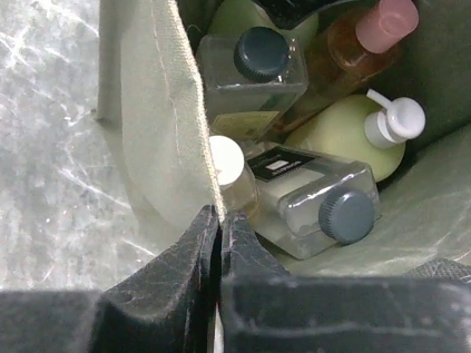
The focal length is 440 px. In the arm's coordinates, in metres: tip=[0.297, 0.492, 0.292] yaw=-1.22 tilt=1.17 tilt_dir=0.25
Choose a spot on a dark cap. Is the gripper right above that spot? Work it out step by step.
Dark cap: at (261, 57)
Going straight down, the gripper lands at: (167, 258)
Error right in the image ≈ 0.038 m
Error up in the image ≈ 0.116 m
Image right, in the arm's axes = (cos(yaw), sin(yaw)) = (cos(-1.22), sin(-1.22)) = (0.344, -0.939)
Image up, in the arm's axes = (-sin(yaw), cos(yaw)) = (0.939, 0.344)
Move = error right × image right + error up × image up = 0.038 × (0.344, -0.939) + 0.116 × (0.939, 0.344) = (0.122, 0.004) m
New position = tip + move = (0.297, 0.492) + (0.122, 0.004) = (0.419, 0.496) m
Distance to move = √(0.122² + 0.004²) = 0.122 m
Lined up (within 0.02 m)? 0.122 ≥ 0.02, so no
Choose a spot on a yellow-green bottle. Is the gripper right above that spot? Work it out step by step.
Yellow-green bottle: at (368, 127)
Going straight down, the gripper lands at: (167, 258)
Error right in the image ≈ 0.137 m
Error up in the image ≈ 0.094 m
Image right, in the arm's axes = (cos(yaw), sin(yaw)) = (cos(-1.22), sin(-1.22)) = (0.344, -0.939)
Image up, in the arm's axes = (-sin(yaw), cos(yaw)) = (0.939, 0.344)
Move = error right × image right + error up × image up = 0.137 × (0.344, -0.939) + 0.094 × (0.939, 0.344) = (0.135, -0.096) m
New position = tip + move = (0.297, 0.492) + (0.135, -0.096) = (0.432, 0.396) m
Distance to move = √(0.135² + (-0.096)²) = 0.166 m
Lined up (within 0.02 m)? 0.166 ≥ 0.02, so no
